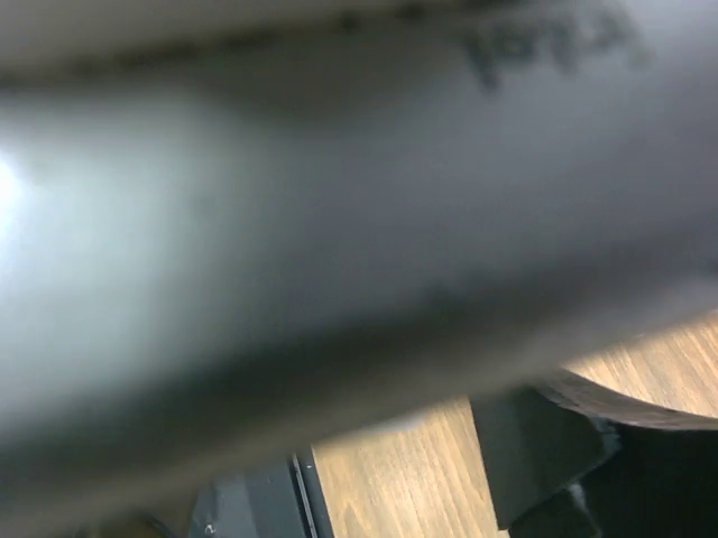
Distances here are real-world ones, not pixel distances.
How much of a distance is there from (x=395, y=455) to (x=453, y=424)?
1.94 inches

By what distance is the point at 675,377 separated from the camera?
0.930 feet

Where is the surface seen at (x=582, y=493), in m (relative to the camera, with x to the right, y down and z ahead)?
(0.034, 0.034, 0.067)

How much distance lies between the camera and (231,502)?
1.157ft

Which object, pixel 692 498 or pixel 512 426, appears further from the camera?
pixel 512 426

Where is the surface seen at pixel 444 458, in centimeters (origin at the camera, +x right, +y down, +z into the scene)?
(6.0, 13.3, 31.4)

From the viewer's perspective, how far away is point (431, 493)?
0.312 metres

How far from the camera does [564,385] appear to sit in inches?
3.56

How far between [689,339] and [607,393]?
0.262m

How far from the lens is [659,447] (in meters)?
0.049

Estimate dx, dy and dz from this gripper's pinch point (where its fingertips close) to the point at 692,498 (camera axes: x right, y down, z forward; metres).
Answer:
(0.042, 0.006, -0.100)

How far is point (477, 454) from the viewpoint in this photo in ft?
1.013

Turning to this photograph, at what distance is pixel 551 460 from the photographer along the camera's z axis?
0.256 feet

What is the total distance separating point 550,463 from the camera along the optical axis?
0.079 meters

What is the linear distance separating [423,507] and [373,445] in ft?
0.179

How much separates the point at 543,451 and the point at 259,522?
32.7 centimetres

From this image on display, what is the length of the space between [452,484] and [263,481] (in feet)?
0.488

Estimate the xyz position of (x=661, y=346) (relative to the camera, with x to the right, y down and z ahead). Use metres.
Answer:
(0.198, 0.050, 0.289)

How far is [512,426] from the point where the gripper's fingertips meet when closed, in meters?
0.065

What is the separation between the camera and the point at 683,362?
28.4 centimetres

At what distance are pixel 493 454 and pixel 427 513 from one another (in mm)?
230
